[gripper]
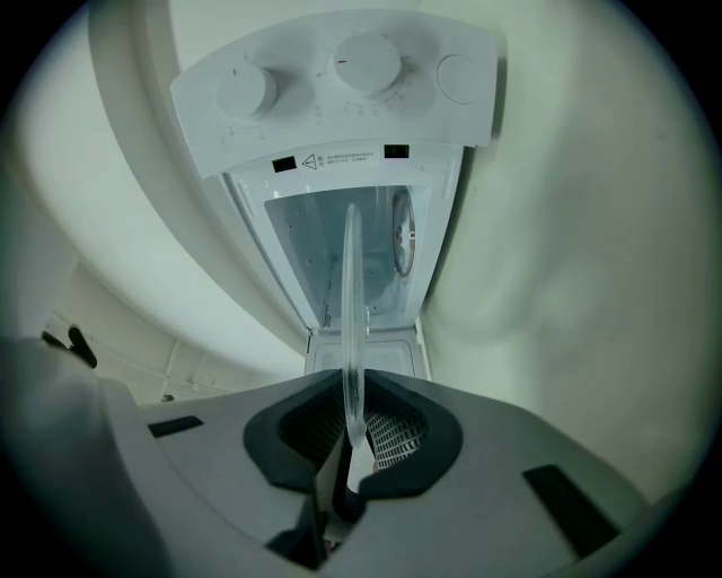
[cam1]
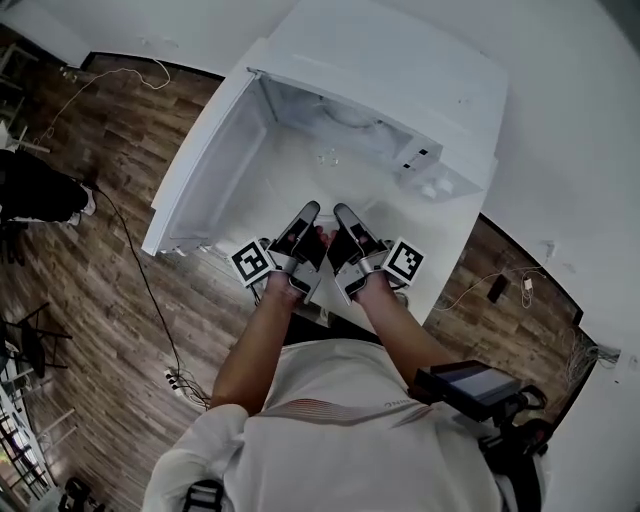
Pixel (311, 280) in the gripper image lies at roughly 0.313 m from the camera.
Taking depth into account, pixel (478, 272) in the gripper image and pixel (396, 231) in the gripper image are 0.235 m apart.
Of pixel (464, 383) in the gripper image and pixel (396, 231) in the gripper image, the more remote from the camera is pixel (396, 231) in the gripper image.
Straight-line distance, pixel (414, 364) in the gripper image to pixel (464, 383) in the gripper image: 0.138 m.
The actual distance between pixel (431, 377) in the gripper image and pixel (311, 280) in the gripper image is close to 0.300 m.
